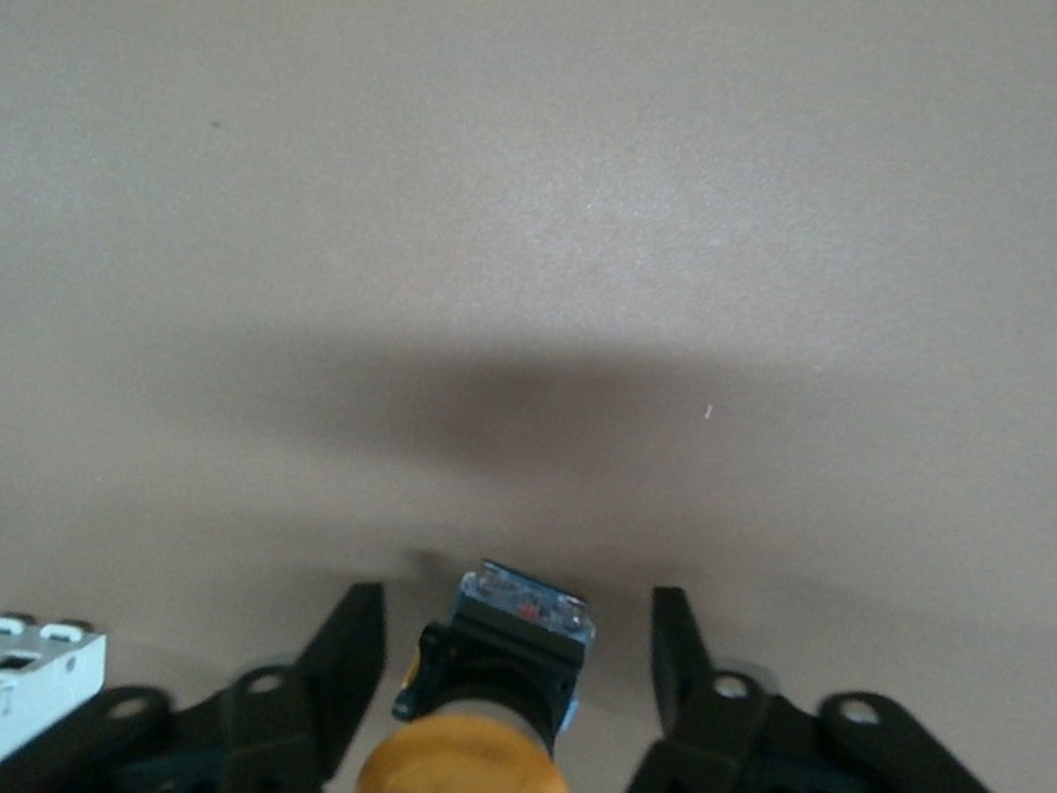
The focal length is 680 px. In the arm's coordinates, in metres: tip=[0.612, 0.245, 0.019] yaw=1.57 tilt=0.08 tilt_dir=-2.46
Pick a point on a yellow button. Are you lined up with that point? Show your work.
Yellow button: pixel (475, 748)
Going straight down, the gripper lands at: (522, 621)
Gap right in the picture ≈ -0.002 m
Gap up in the picture ≈ -0.001 m
Picture right, in the arm's axes = (cos(yaw), sin(yaw)) = (cos(1.57), sin(1.57)) = (0.001, 1.000)
Picture up, in the arm's axes = (-sin(yaw), cos(yaw)) = (-1.000, 0.001)
Move = gap right × picture right + gap up × picture up = -0.002 × (0.001, 1.000) + (-0.001) × (-1.000, 0.001) = (0.001, -0.002) m
Target = tip + move = (0.612, 0.245) + (0.001, -0.002) = (0.613, 0.243) m
Length of the move = √(0.001² + (-0.002)²) = 0.002 m
Lined up (within 0.02 m)? 0.002 < 0.02, so yes
